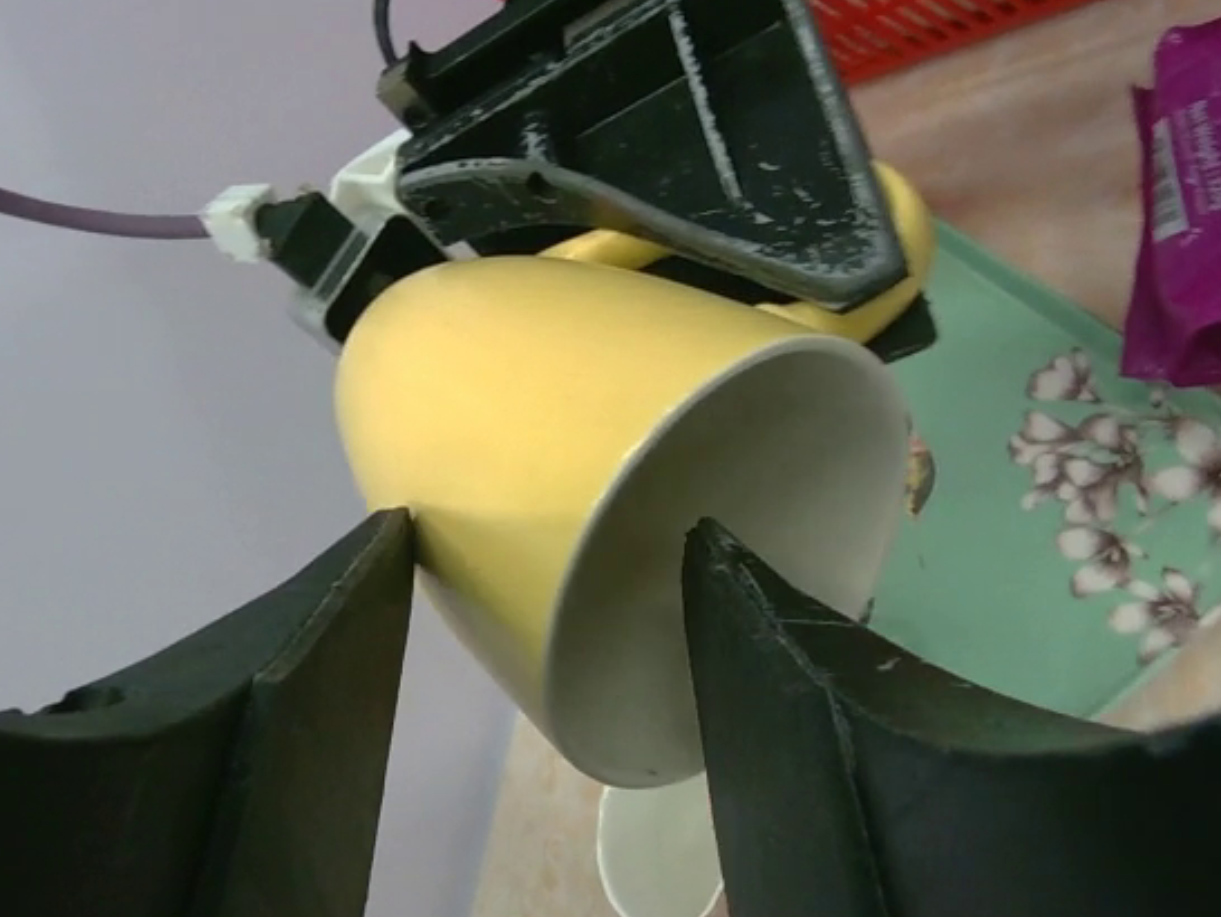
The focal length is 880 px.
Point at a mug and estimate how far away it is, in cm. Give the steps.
Location: (560, 405)
Edge pixels: (450, 622), (766, 311)
Apparent size = √((766 − 450)² + (622 − 311)²) = 443 px
Physical size ≈ 7.2 cm
Distance from the camera = focal length × physical size / apparent size = 880 × 7.2 / 443 = 14.3 cm
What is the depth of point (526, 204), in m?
0.20
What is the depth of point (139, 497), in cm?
58.2
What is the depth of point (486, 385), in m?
0.14
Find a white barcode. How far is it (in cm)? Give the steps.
Location: (1170, 220)
Edge pixels: (1170, 130), (1170, 235)
Apparent size = 235 − 130 = 105 px
Physical size ≈ 4.0 cm
Distance from the camera = focal length × physical size / apparent size = 880 × 4.0 / 105 = 33.5 cm
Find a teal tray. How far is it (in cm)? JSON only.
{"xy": [1072, 540], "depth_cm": 36.8}
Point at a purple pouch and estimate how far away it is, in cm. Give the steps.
Location: (1186, 305)
Edge pixels: (1181, 27), (1181, 385)
Apparent size = 385 − 27 = 358 px
Physical size ≈ 13.4 cm
Distance from the camera = focal length × physical size / apparent size = 880 × 13.4 / 358 = 32.9 cm
